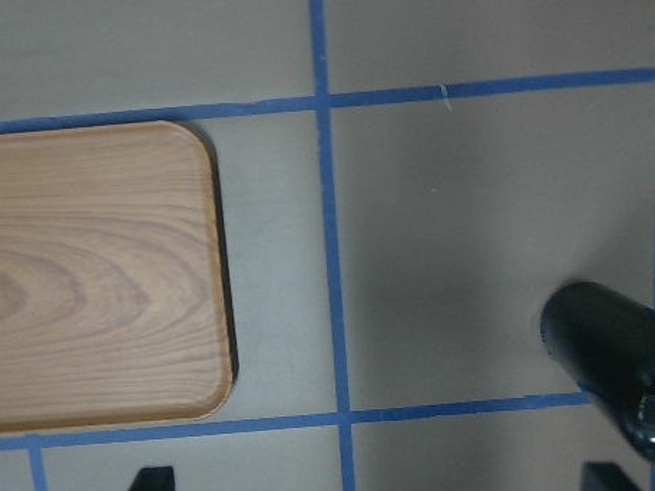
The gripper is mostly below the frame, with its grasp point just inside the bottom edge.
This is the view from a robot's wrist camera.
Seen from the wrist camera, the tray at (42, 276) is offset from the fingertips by 9 in to the left.
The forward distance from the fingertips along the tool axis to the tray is 13 in.
